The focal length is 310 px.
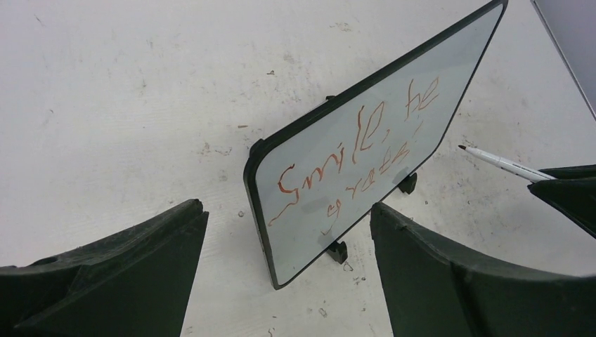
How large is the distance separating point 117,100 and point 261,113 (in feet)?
0.55

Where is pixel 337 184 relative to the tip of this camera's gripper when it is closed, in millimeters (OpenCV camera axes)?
(39, -7, 103)

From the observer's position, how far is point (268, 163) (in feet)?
0.55

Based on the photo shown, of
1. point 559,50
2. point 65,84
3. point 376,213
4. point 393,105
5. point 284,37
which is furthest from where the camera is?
point 559,50

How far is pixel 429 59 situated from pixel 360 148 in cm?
8.5

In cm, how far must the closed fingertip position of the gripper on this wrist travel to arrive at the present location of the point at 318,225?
13.9

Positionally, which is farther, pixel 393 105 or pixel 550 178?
pixel 550 178

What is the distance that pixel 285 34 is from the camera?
441 mm

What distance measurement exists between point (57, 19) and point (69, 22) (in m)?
0.01

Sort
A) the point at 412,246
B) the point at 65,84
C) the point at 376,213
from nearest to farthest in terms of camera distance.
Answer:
the point at 412,246 → the point at 376,213 → the point at 65,84

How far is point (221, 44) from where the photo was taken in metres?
0.40

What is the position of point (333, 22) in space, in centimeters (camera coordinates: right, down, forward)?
(5.9, -23.7, 47.7)

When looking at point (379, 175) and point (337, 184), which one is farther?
point (379, 175)

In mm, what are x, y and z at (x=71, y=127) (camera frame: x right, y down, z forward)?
(-240, -48, 320)

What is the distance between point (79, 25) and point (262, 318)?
0.40 meters

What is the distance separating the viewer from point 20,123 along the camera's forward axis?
1.007 feet

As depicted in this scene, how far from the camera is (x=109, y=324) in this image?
75 millimetres

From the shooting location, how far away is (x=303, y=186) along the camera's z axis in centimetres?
21.1

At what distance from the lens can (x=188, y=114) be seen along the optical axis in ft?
1.19

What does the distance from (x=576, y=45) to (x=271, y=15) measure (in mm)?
730

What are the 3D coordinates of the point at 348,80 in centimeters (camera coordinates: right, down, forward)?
(7.8, -13.7, 45.1)

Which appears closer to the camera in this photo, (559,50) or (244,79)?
(244,79)

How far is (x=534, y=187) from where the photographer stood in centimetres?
26.0

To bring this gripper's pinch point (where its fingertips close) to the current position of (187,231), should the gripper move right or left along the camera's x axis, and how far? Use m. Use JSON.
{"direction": "left", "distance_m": 0.039}

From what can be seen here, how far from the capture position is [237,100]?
1.271 feet

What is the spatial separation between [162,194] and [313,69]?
0.27 metres

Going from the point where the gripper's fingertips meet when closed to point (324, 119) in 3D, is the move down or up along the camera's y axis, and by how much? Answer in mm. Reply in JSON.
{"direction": "up", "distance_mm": 48}
